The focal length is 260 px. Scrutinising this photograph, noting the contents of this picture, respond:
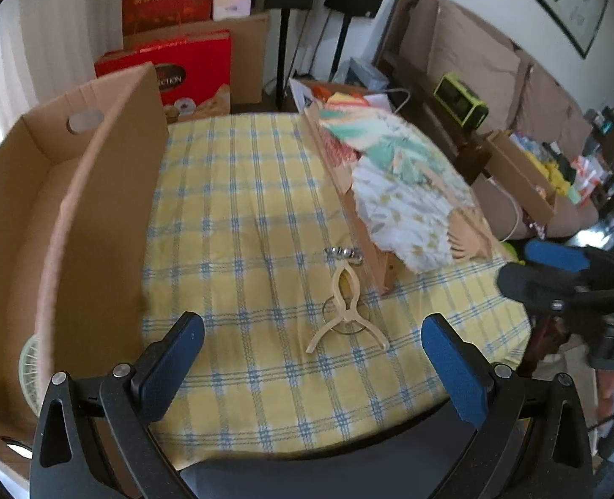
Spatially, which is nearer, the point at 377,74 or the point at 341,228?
the point at 341,228

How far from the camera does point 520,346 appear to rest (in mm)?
219

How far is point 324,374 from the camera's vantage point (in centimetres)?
18.6

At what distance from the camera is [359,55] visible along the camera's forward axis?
2.915 feet

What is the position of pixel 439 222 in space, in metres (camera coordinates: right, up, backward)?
(0.148, 0.029, -0.263)

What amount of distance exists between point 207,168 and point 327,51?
92.5 centimetres

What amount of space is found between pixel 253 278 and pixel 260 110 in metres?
0.591

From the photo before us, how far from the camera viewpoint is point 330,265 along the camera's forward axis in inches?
9.35

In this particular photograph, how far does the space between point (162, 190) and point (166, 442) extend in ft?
0.799

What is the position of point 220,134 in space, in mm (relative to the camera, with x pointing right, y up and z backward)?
(-113, 148, -302)

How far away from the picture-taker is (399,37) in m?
0.742

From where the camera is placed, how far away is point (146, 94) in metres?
0.194

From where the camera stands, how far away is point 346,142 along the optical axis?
0.277m

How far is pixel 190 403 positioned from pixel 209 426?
2.3 cm

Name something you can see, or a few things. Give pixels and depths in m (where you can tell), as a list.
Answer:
- cream plastic clip (345, 306): 0.210 m
- low wooden box (356, 222)
- yellow checked tablecloth (238, 204): 0.254 m
- open cardboard box (82, 204)

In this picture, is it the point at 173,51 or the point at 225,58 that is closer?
the point at 173,51

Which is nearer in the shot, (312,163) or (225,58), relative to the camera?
(312,163)

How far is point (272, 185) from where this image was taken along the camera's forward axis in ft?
0.904
